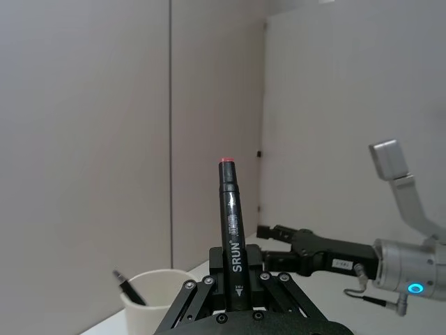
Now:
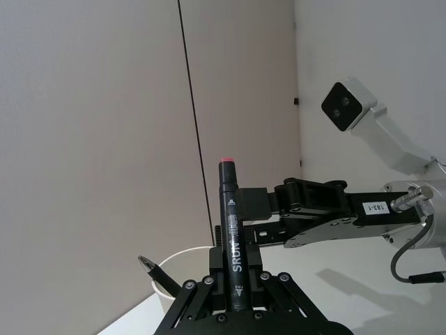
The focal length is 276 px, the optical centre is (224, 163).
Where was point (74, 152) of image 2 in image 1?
[66, 176]
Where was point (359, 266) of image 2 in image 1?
hidden
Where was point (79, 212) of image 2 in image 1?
[59, 229]
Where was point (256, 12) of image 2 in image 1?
[233, 78]
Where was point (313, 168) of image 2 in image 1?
[269, 214]
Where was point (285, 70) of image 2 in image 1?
[252, 127]
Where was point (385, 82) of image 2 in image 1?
[331, 148]
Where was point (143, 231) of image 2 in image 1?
[112, 254]
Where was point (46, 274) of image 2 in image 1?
[19, 284]
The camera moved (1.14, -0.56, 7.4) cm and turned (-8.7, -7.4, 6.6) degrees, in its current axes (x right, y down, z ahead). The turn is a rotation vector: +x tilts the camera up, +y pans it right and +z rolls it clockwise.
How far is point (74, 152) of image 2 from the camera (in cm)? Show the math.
In image 1: (66, 176)
Lens distortion: small
Without the rotation = (66, 176) rotated by (8.7, 7.4, -6.6) degrees = (110, 150)
Shift in x = 110 - 74 = 36 px
Pixels from centre = 110 - 224 = -114 px
Depth = (focal length * move right - pixels from centre * move ahead) / shift = (276 * 1.14 - (-114) * 7.4) / 36 = (314.64 - (-843.6)) / 36 = 1158.24 / 36 = 32.2 cm
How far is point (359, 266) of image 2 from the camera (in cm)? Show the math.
In image 1: hidden, so can't triangulate
Depth by eye: about 42.8 cm
